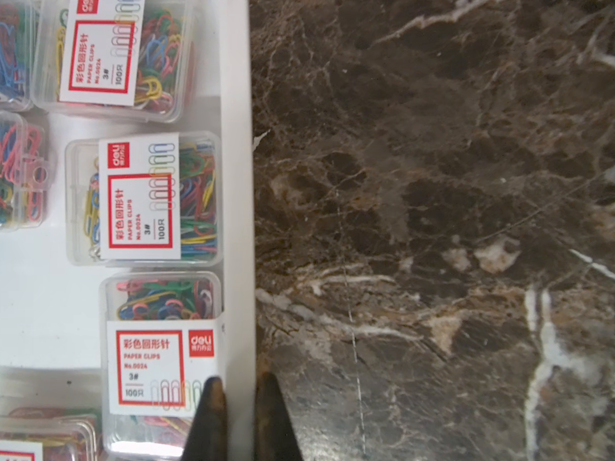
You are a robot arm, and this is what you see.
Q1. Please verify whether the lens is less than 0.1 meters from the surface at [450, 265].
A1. no

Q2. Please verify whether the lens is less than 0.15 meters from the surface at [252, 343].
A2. yes

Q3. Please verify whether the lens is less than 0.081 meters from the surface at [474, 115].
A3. no

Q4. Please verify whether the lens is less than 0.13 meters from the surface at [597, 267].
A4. no

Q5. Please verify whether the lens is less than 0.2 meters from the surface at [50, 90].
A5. yes

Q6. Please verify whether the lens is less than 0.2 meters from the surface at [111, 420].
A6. yes

